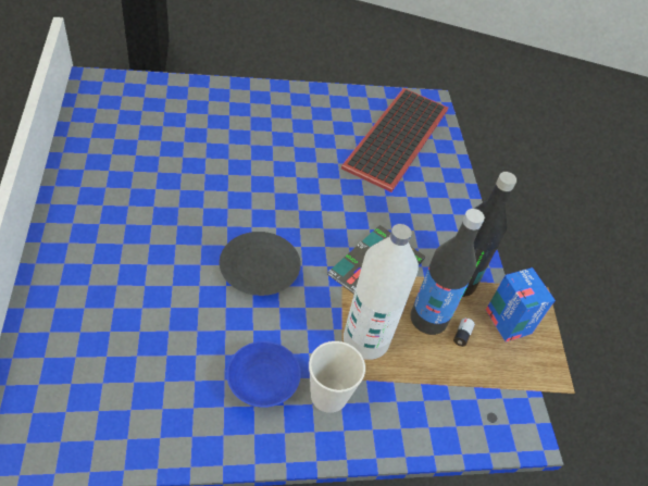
### Estimate depth: the cup at (336, 374).
A. 114.3 centimetres
B. 230.1 centimetres
A

### What distance is the bowl at (263, 374) from the camera at?
A. 27.9 centimetres
B. 56.5 centimetres
C. 114.6 centimetres
C

### Is the bottle at (447, 277) less than 59 centimetres away from where the picture was taken?
A. Yes
B. No
B

### depth of the surface at (290, 378)
A. 225.6 centimetres
B. 57.2 centimetres
C. 113.6 centimetres
D. 28.8 centimetres
C

### For this photo, is the surface at (194, 268) or the surface at (385, 284) closer to the camera?
A. the surface at (385, 284)
B. the surface at (194, 268)
A

### quick q: the battery at (463, 332) under 200 centimetres from the cam?
A. Yes
B. No
A

### Does the surface at (247, 273) sit beyond the 170 centimetres mark from the camera?
A. No
B. Yes
A

### Give me the range from the camera to the surface at (505, 301).
A. 21.3 centimetres
B. 68.3 centimetres
C. 38.1 centimetres
D. 122.3 centimetres
D

